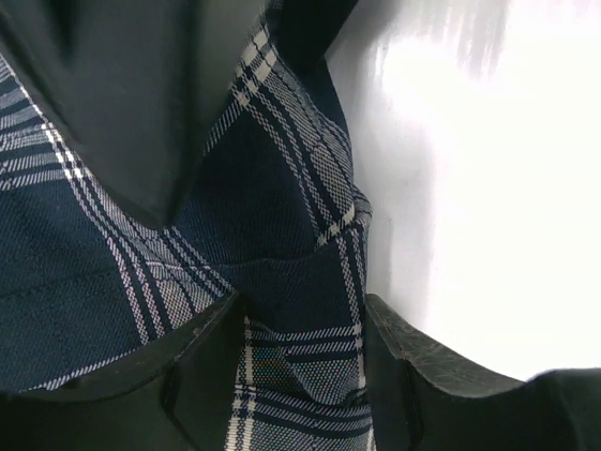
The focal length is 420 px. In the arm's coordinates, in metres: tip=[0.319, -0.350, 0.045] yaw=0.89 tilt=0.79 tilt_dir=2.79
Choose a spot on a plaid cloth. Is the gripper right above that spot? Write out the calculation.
Plaid cloth: pixel (76, 285)
Spot straight below the gripper: (296, 294)
Offset right in the image ~ -0.075 m
Offset up in the image ~ 0.004 m
Image right, in the arm's axes = (cos(yaw), sin(yaw)) = (cos(0.89), sin(0.89)) = (0.629, 0.777)
Image up, in the arm's axes = (-sin(yaw), cos(yaw)) = (-0.777, 0.629)
Move = offset right * image right + offset up * image up = -0.075 * (0.629, 0.777) + 0.004 * (-0.777, 0.629) = (-0.050, -0.056) m
New position = tip + move = (0.319, -0.350) + (-0.050, -0.056) = (0.269, -0.406) m
Length of the move = sqrt((-0.050)**2 + (-0.056)**2) = 0.075 m
Lined up (within 0.02 m)? 0.075 >= 0.02, so no
